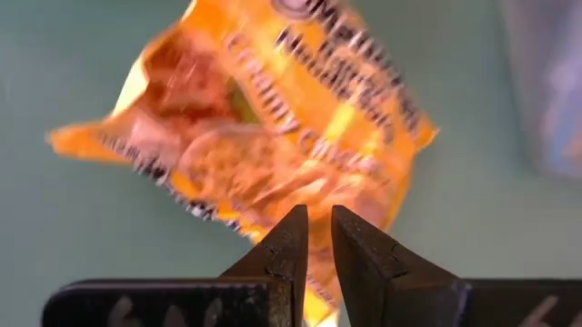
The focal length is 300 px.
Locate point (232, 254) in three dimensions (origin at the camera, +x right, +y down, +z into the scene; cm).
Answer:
(-3.0, 4.3, 14.4)

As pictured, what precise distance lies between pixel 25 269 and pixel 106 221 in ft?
0.11

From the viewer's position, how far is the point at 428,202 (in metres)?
0.18

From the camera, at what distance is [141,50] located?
13.3 centimetres

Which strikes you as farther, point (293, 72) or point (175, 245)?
point (175, 245)

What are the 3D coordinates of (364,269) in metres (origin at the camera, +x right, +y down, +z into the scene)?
(0.017, 0.025, 0.070)

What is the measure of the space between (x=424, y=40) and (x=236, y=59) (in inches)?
5.00

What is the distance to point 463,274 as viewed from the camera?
0.606 ft

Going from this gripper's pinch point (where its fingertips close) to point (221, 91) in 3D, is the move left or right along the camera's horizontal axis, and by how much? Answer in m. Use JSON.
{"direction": "left", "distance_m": 0.036}

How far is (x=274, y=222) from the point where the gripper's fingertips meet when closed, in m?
0.02

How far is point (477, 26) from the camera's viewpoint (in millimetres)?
187

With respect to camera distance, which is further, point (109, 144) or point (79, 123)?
point (79, 123)

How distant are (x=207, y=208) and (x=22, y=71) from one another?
97 mm

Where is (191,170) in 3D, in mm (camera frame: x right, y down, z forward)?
(-36, 1, 105)

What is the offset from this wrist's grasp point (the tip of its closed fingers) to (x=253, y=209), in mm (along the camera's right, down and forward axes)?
(-25, -3, 2)

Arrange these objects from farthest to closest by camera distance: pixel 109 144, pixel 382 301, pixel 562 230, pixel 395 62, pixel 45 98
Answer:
pixel 562 230
pixel 395 62
pixel 45 98
pixel 109 144
pixel 382 301

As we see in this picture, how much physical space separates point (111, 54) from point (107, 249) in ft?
0.28

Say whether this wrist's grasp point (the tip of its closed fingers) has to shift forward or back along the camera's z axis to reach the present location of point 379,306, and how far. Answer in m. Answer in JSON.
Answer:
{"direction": "back", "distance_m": 0.047}

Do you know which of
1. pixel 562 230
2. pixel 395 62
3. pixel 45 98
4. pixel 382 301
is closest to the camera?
pixel 382 301

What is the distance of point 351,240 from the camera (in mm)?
80

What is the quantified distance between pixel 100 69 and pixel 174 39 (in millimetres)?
50

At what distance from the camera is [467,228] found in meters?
0.19

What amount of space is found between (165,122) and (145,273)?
0.247 ft

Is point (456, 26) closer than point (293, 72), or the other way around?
point (293, 72)

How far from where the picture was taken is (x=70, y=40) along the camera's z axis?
125mm

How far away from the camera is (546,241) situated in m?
0.20

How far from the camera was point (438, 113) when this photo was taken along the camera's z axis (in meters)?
0.18
